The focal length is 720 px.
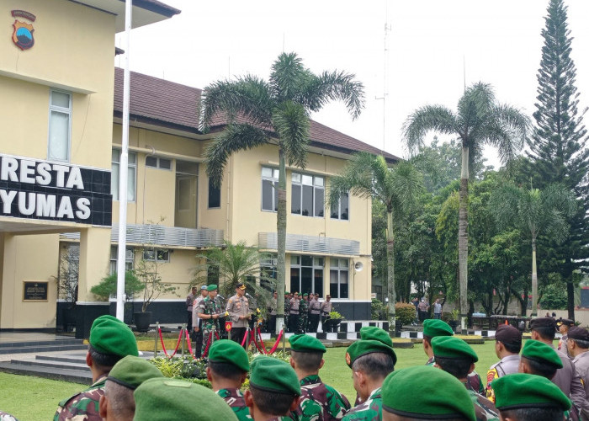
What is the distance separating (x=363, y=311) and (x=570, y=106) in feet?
54.3

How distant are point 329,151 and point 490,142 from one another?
7522 mm

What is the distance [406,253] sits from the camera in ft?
143

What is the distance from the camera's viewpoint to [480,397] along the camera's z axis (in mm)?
4016

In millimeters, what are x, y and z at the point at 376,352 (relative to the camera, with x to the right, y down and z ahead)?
(484, 836, 4254)

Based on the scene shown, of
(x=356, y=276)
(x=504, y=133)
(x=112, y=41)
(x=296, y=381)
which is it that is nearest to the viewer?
(x=296, y=381)

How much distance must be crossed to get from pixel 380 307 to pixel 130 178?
15.6 metres

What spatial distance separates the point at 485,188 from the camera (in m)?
42.2

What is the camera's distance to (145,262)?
86.6 ft

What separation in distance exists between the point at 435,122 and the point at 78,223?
1468 centimetres

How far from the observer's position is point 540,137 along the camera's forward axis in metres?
40.2

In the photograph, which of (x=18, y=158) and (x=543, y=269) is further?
(x=543, y=269)

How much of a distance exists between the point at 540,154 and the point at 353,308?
14.8 metres

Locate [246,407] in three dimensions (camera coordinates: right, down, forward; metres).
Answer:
(-0.27, 1.09, 4.01)

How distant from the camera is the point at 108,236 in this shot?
67.5ft

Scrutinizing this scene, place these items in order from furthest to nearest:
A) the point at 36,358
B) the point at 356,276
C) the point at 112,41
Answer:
the point at 356,276 > the point at 112,41 > the point at 36,358

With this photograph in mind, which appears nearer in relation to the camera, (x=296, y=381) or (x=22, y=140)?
(x=296, y=381)

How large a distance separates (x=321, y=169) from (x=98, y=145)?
14.2m

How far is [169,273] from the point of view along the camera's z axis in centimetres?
2825

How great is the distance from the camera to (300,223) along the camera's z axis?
3186cm

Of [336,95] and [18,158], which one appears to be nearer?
[18,158]

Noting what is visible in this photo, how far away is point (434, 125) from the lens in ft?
92.3

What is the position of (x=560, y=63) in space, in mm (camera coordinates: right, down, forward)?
(14529, -8010, 39375)
